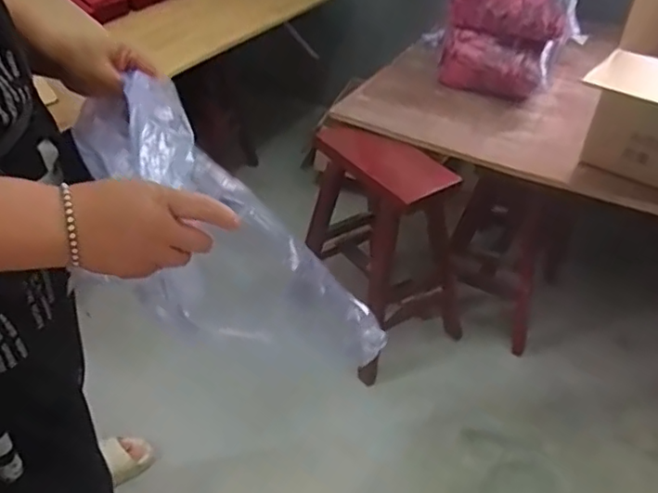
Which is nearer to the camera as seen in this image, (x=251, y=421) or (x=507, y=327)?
(x=251, y=421)

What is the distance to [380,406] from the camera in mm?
1438

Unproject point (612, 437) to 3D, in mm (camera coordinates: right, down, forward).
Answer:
(665, 450, 1394)

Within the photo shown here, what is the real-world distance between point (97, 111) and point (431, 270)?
95.6 centimetres

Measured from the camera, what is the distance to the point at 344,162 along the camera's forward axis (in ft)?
4.403

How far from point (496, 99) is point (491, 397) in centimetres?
74.3

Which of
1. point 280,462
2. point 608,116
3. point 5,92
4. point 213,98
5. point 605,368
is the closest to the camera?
point 5,92

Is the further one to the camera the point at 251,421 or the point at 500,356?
the point at 500,356

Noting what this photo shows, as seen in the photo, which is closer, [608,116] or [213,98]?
[608,116]

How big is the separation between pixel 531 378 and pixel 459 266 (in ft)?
1.129

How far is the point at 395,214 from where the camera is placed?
49.98 inches

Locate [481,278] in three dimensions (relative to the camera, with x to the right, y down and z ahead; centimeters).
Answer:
(39.0, 8.3, 153.7)

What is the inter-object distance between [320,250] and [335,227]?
7.8 centimetres

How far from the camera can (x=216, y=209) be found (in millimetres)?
472

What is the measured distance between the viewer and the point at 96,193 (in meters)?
0.430

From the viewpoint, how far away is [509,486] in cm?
127.4

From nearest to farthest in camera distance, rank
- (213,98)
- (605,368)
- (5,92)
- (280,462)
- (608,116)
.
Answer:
(5,92) → (608,116) → (280,462) → (605,368) → (213,98)

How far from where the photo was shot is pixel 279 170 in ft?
7.136

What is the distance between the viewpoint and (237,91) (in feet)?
6.280

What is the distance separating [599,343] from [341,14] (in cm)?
159.5

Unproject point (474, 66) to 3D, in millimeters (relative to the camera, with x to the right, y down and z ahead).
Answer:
(351, -434, 1472)

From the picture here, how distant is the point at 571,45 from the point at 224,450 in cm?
139.5

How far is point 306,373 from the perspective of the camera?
142.7 cm
